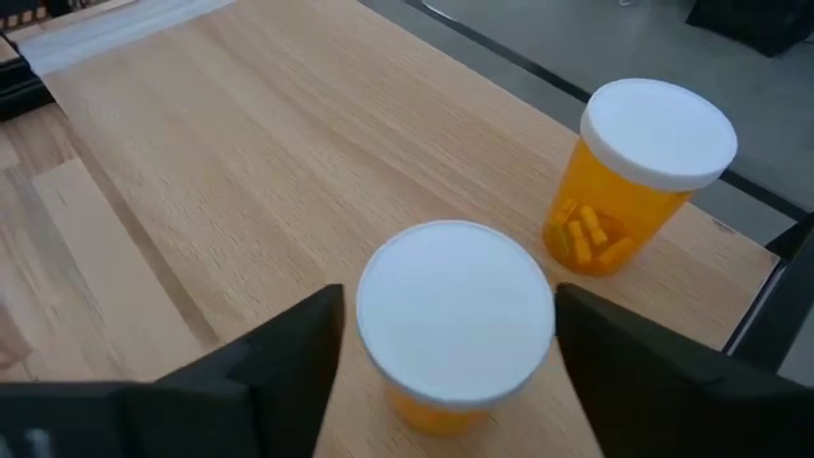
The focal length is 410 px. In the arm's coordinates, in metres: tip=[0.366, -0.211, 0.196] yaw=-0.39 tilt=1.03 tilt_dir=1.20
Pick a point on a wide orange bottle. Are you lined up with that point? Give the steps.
Wide orange bottle: at (452, 330)
Going straight down, the gripper lands at: (452, 301)
Offset right in the picture ≈ -0.002 m
Offset up in the picture ≈ -0.016 m
Picture right, in the arm's axes = (cos(yaw), sin(yaw)) = (cos(-0.39), sin(-0.39)) = (0.925, -0.380)
Picture up, in the arm's axes = (-sin(yaw), cos(yaw)) = (0.380, 0.925)
Move = offset right × picture right + offset up × picture up = -0.002 × (0.925, -0.380) + (-0.016) × (0.380, 0.925) = (-0.008, -0.014) m
New position = tip + move = (0.366, -0.211) + (-0.008, -0.014) = (0.358, -0.225) m
Distance to move = √((-0.008)² + (-0.014)²) = 0.016 m
Lined up (within 0.02 m)? 0.016 < 0.02, so yes
